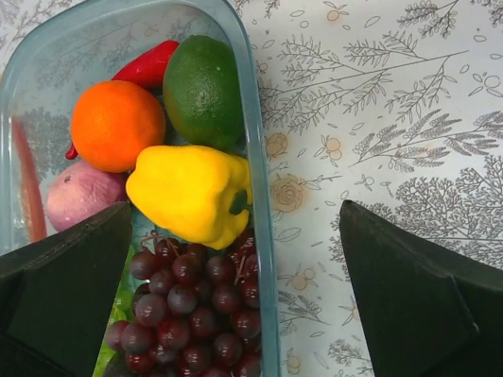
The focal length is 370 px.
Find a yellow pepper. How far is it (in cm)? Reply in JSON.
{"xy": [191, 189], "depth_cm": 24.1}
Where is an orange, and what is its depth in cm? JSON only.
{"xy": [117, 121], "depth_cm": 27.6}
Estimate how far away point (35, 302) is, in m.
0.08
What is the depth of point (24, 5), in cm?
44.8
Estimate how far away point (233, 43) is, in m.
0.23
